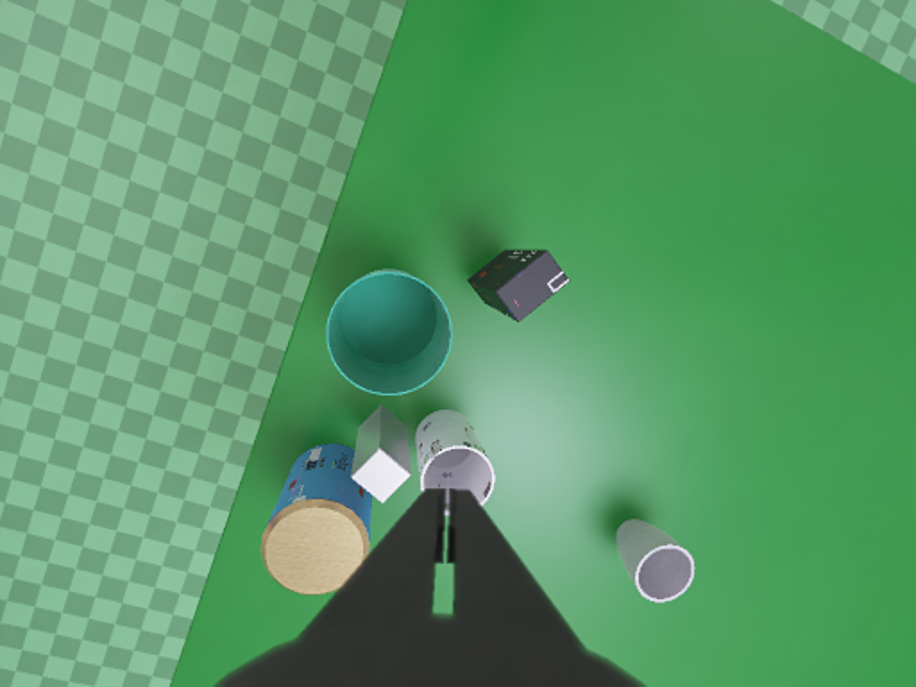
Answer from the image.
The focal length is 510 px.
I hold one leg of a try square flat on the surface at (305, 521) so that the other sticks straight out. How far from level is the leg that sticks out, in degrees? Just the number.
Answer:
90
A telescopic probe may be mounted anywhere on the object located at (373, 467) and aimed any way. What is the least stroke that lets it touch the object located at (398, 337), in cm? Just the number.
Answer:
3.4
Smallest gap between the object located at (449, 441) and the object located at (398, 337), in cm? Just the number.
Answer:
5.1
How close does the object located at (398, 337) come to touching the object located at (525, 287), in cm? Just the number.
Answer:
3.1
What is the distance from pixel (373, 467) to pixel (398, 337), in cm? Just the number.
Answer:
12.7
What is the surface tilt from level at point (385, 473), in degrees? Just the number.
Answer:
0
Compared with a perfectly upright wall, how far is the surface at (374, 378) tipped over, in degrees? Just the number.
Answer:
1
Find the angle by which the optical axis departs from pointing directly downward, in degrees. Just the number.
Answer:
13
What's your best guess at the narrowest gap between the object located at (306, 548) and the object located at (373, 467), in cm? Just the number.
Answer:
1.6
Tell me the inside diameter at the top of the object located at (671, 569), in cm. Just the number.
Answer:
5.0
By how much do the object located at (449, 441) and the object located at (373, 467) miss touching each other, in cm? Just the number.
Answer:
1.0
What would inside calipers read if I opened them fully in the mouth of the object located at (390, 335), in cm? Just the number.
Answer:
8.4
